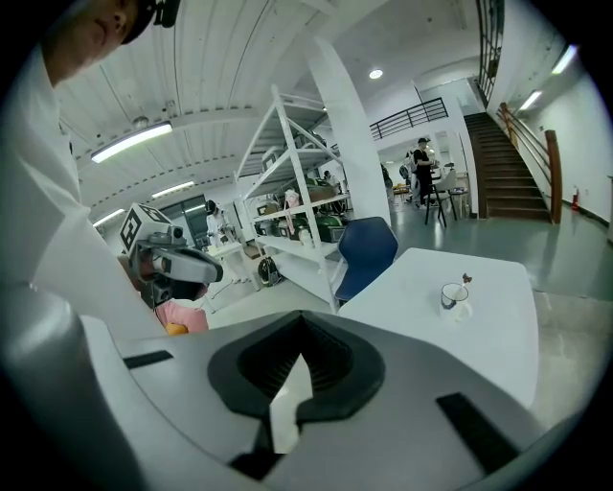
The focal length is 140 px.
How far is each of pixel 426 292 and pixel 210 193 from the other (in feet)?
20.660

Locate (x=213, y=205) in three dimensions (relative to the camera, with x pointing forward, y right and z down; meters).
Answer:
(2.163, -1.545, -0.631)

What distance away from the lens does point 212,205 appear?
2.145 metres

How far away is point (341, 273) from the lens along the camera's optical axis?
1365 millimetres

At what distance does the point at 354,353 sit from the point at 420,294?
56.9cm

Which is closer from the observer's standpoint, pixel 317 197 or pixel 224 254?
pixel 317 197

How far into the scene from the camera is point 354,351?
5.7 cm

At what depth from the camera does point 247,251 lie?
14.850 feet

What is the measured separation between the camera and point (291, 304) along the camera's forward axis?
5.296ft

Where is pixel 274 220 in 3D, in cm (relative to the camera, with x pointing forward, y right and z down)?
(232.3, -50.2, -37.9)

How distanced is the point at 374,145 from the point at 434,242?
137.9 cm

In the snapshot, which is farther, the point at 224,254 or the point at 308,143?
the point at 224,254

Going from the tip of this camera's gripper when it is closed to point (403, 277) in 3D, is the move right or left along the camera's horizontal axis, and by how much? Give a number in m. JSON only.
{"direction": "right", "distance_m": 0.441}

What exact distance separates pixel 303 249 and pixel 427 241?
1612 mm

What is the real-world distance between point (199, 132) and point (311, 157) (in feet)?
8.037

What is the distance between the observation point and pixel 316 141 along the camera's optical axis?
103.3 centimetres

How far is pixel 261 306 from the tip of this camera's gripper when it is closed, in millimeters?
1865

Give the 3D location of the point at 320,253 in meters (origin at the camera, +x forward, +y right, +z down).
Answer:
(1.129, 0.120, 0.082)

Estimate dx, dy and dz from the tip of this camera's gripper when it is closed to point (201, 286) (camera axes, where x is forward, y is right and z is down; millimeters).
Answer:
(100, -165, 18)

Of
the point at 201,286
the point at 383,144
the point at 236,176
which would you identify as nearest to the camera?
the point at 201,286

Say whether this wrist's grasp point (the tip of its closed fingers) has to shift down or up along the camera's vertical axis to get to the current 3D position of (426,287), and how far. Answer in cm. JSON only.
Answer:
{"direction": "down", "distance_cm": 11.7}

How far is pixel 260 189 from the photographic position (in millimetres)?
2003

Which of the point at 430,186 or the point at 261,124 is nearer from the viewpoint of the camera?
the point at 261,124

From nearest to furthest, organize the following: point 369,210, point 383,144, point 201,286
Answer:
point 201,286, point 369,210, point 383,144

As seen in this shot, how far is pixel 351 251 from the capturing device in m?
1.140

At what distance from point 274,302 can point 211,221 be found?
1.723 m

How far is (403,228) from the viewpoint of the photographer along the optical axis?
2182 millimetres
